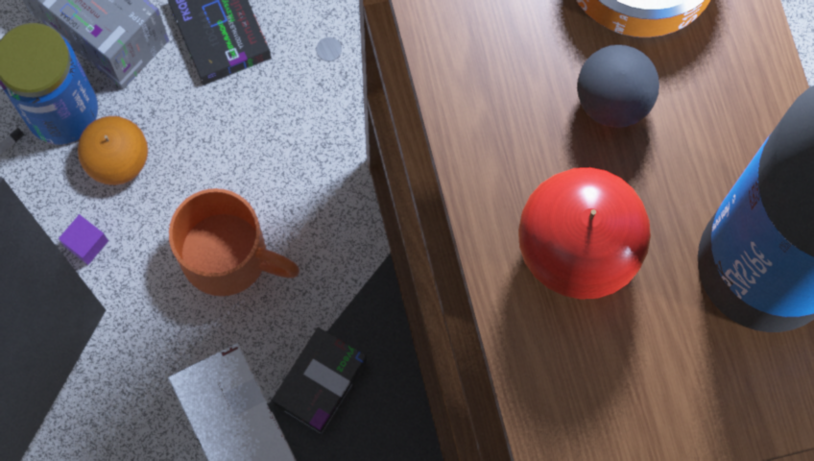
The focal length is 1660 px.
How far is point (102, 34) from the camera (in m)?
1.445
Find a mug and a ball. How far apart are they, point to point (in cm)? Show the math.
Mug: pixel (223, 243), depth ≈ 147.4 cm
Ball: pixel (617, 85), depth ≈ 86.2 cm
Offset in the image plane ≈ 28.6 cm
Depth offset = 147.4 − 86.2 = 61.2 cm
Distance = √(offset in the image plane² + depth offset²) = √(28.6² + 61.2²) = 67.6 cm
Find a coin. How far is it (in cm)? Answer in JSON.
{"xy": [328, 49], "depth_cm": 152.5}
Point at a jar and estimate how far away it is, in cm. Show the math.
Location: (46, 83)
Opposite edges: (10, 101), (80, 66)
Span in the image = √((80 − 10)² + (101 − 66)²) = 78 px
Real span ≈ 6.5 cm
Distance = focal length × real span ÷ span in the image = 1660 × 6.5 ÷ 78 = 138.3 cm
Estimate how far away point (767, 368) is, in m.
0.867
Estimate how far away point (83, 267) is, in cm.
147.2
